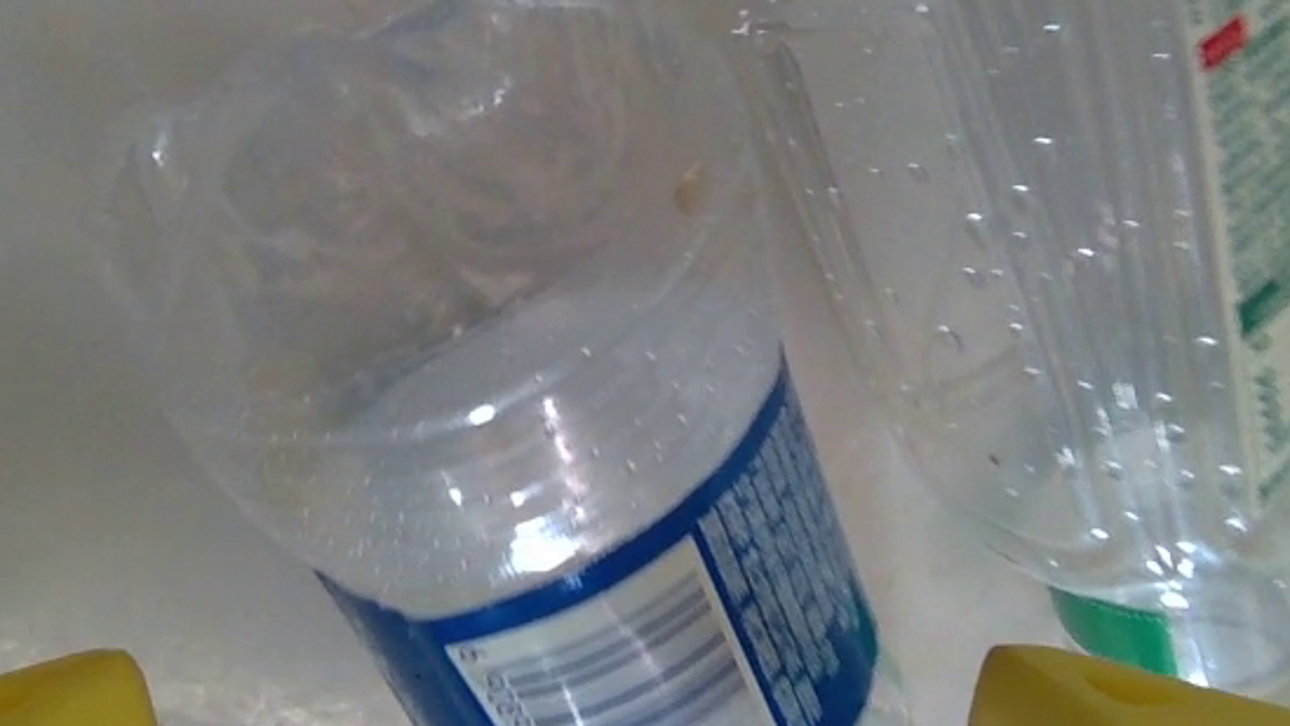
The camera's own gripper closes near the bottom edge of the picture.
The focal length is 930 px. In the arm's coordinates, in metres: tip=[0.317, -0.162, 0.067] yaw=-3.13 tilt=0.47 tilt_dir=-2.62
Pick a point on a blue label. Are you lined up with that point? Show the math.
Blue label: pixel (633, 713)
Going straight down, the gripper lands at: (559, 697)
Gap right in the picture ≈ 0.003 m
Gap up in the picture ≈ 0.004 m
Picture right, in the arm's axes = (cos(yaw), sin(yaw)) = (cos(-3.13), sin(-3.13)) = (-1.000, -0.012)
Picture up, in the arm's axes = (-sin(yaw), cos(yaw)) = (0.012, -1.000)
Move = gap right · picture right + gap up · picture up = 0.003 · (-1.000, -0.012) + 0.004 · (0.012, -1.000) = (-0.003, -0.004) m
New position = tip + move = (0.317, -0.162) + (-0.003, -0.004) = (0.314, -0.166) m
Distance to move = √((-0.003)² + (-0.004)²) = 0.005 m
Lined up (within 0.02 m)? 0.005 < 0.02, so yes
